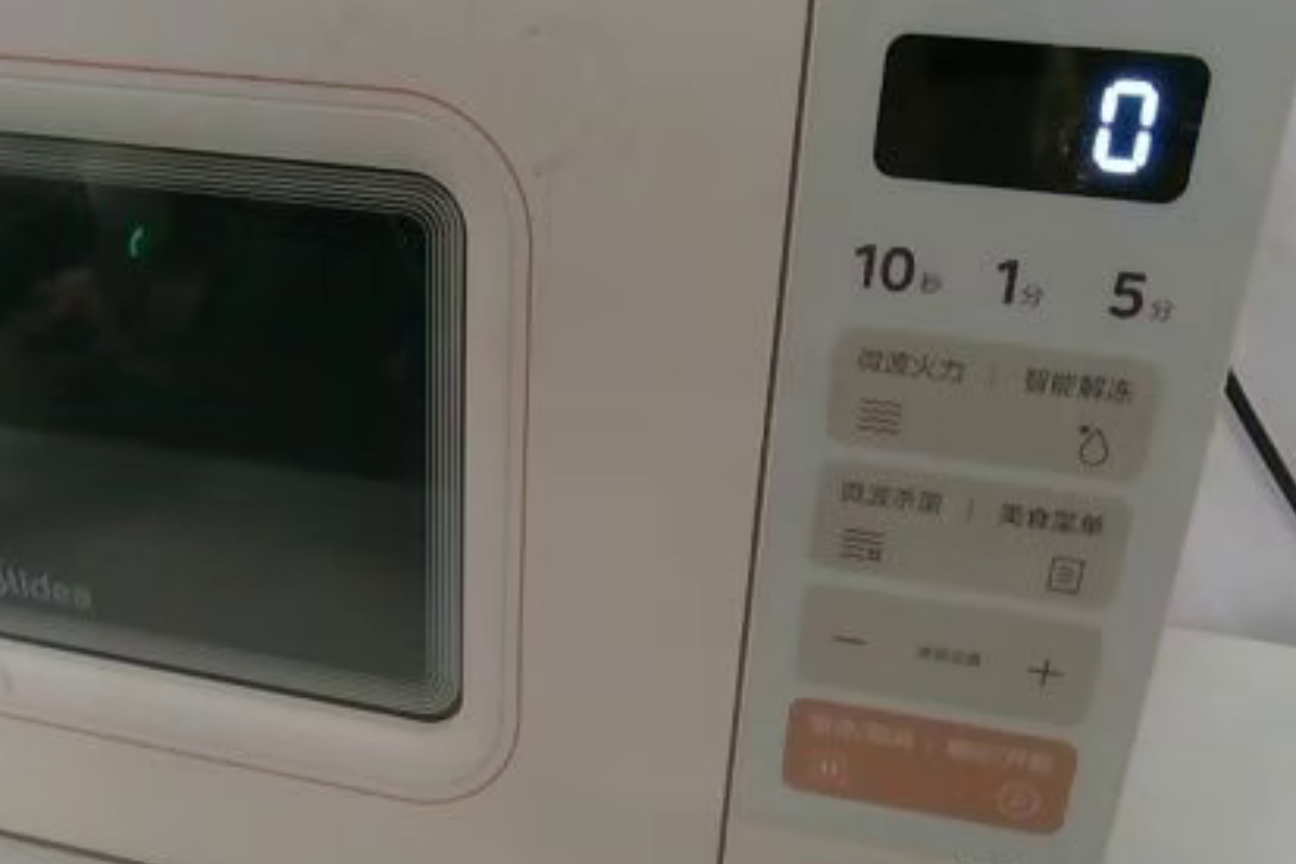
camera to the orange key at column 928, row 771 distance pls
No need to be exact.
around 0.26 metres
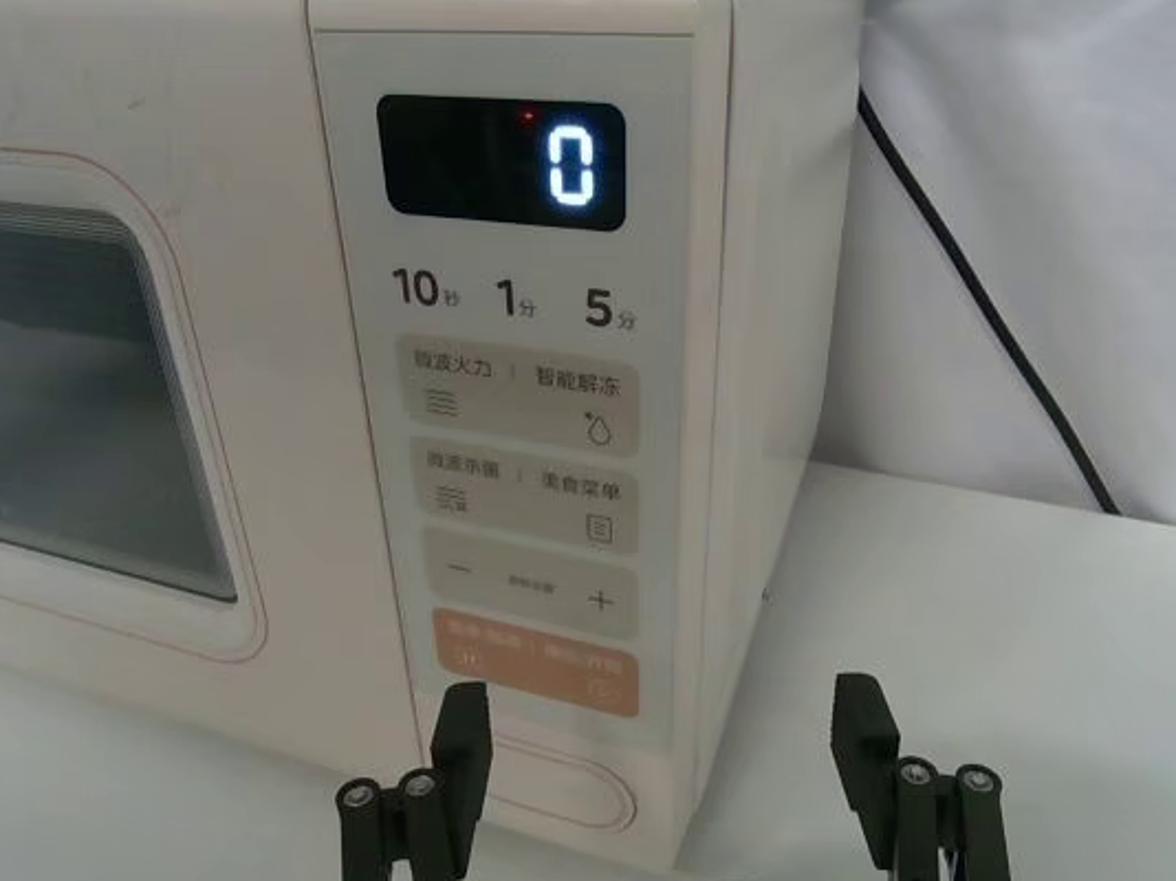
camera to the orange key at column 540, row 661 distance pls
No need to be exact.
around 0.23 metres
